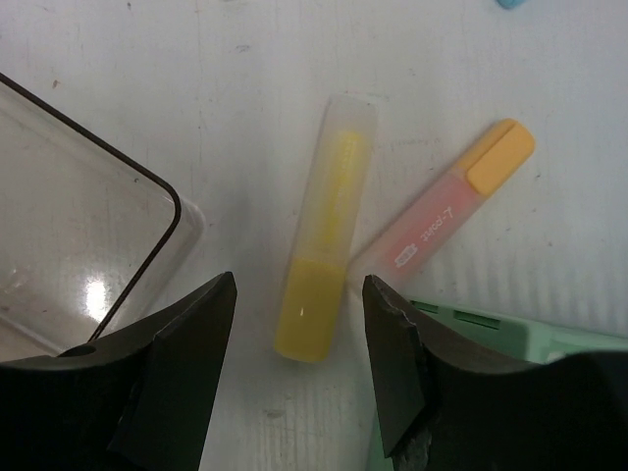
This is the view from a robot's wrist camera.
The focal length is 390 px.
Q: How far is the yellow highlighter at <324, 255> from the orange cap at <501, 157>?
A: Just about 9.8 centimeters.
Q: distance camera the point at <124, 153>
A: It's about 16.4 centimeters away.
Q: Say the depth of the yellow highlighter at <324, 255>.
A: Around 17.0 centimeters.
